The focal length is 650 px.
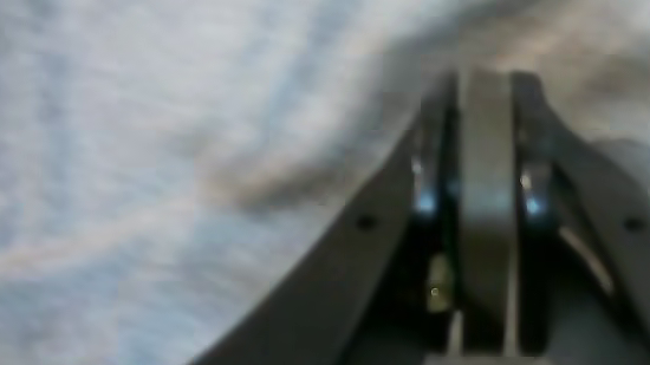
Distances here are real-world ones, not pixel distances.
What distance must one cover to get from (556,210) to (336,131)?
118mm

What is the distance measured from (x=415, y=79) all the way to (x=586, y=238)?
11.1 cm

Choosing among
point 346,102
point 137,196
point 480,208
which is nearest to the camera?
point 480,208

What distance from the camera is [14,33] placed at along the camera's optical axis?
26.4 cm

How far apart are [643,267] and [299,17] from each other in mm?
151

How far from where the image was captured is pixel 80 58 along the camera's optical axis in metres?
0.25

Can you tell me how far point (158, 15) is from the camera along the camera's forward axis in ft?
0.75

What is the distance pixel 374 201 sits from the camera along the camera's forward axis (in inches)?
3.56

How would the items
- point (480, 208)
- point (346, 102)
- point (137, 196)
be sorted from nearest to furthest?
1. point (480, 208)
2. point (346, 102)
3. point (137, 196)

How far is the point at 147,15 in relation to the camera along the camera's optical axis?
0.759 ft

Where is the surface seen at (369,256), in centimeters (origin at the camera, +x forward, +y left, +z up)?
(8.0, -0.6, -0.9)

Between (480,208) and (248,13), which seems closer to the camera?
(480,208)

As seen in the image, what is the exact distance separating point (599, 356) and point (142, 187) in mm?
191

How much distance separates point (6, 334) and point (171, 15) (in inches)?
5.73

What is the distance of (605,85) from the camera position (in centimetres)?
15.4

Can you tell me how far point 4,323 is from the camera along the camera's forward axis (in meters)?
0.29

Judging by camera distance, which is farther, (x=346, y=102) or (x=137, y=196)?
(x=137, y=196)

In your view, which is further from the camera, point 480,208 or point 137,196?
point 137,196

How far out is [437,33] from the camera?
6.98 inches

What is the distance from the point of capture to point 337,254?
8.1 cm

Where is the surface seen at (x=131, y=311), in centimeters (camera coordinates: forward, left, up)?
(25.1, 6.4, -4.5)

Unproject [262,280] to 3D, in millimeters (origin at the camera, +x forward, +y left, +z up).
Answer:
(219, 18, -31)

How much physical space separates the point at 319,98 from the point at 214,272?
0.07 m
